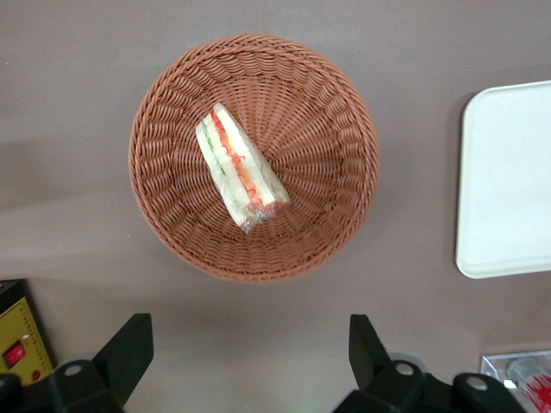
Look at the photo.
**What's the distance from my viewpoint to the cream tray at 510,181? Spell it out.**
forty-five centimetres

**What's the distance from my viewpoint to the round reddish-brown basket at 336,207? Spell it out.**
forty-four centimetres

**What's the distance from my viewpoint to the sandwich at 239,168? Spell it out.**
thirty-five centimetres

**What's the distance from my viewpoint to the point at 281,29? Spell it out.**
forty centimetres

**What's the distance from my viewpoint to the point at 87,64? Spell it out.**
forty-one centimetres

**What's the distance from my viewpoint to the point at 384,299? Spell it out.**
fifty-one centimetres

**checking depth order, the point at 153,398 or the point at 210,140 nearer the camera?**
the point at 210,140

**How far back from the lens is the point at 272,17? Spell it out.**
forty centimetres

